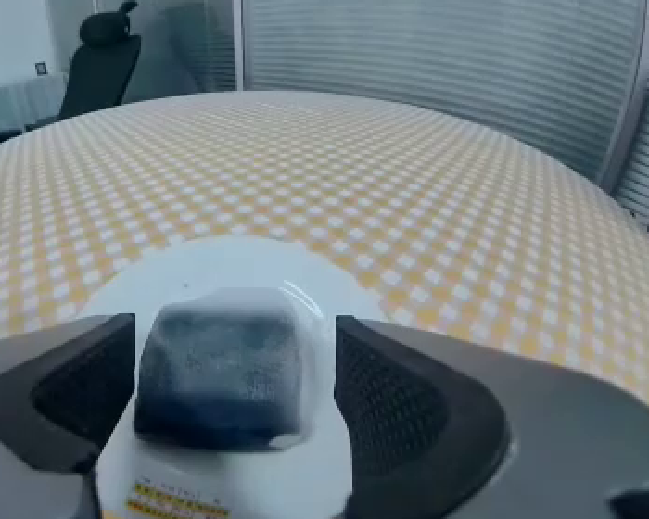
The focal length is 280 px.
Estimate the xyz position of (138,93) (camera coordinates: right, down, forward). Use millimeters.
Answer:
(-909, -822, 1026)

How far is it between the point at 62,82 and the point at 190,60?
1.54 m

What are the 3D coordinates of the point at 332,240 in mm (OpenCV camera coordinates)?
(6, -13, 205)

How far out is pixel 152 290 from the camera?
13.4cm

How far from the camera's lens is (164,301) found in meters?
0.13

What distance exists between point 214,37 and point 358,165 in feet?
2.87

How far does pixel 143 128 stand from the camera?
0.35m

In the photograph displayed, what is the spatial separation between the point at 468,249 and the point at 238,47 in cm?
90.5

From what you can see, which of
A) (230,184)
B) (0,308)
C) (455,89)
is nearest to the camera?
(0,308)

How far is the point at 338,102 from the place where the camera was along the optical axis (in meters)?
0.54

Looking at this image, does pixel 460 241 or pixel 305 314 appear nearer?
pixel 305 314

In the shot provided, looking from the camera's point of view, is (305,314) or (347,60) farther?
(347,60)

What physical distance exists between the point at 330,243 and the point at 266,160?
0.15 meters

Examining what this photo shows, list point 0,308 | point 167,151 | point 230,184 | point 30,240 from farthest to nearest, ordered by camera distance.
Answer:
1. point 167,151
2. point 230,184
3. point 30,240
4. point 0,308

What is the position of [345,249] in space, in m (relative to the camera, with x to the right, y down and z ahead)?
(0.014, -0.007, 0.199)

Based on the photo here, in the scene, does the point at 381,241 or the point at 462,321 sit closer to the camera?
the point at 462,321

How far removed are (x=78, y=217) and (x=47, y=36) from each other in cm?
268.8

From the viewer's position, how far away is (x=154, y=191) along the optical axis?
0.716 ft

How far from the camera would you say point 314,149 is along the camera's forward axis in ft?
1.09

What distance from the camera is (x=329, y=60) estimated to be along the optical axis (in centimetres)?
66.3

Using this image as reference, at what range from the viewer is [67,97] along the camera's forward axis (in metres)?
0.69

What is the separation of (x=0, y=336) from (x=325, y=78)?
2.787ft

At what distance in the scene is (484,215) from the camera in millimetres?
255
